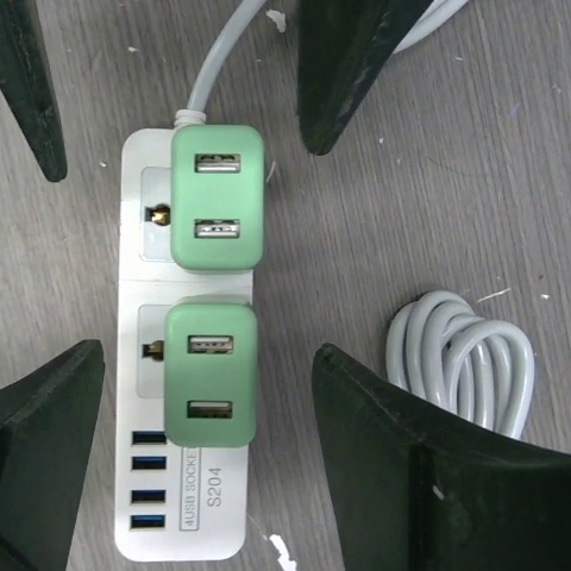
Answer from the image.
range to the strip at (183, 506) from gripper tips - 71 millimetres
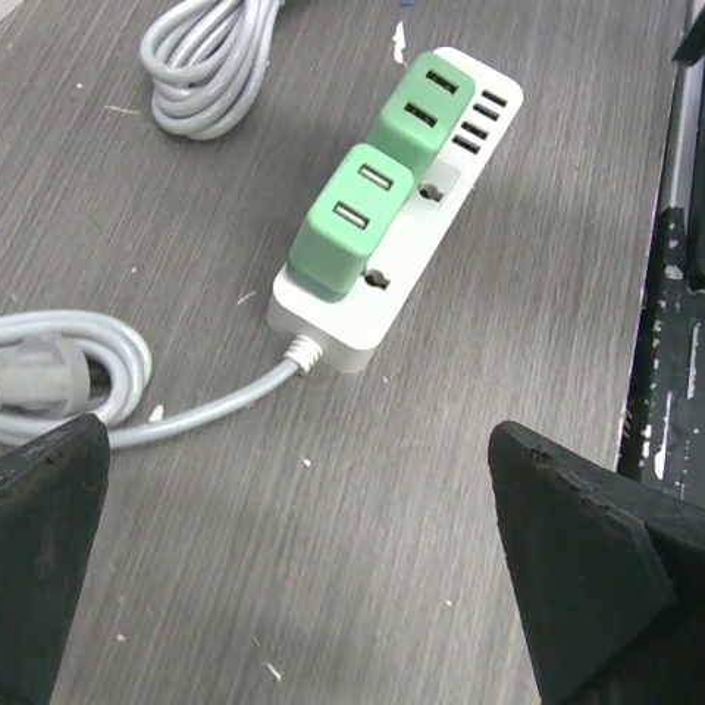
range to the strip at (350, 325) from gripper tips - 103 millimetres
